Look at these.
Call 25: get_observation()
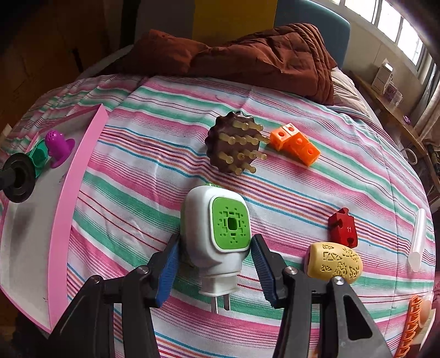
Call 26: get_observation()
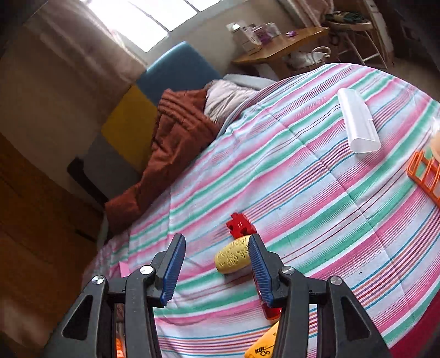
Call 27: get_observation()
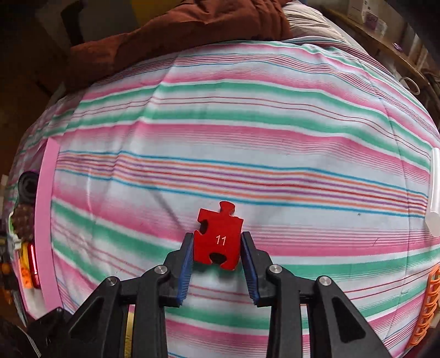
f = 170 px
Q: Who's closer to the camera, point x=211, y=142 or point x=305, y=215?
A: Point x=305, y=215
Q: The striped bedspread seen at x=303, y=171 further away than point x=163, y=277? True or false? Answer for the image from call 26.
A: True
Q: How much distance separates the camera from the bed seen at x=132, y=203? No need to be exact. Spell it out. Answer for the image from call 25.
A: Six inches
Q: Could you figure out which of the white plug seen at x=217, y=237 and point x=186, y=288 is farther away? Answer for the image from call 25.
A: Point x=186, y=288
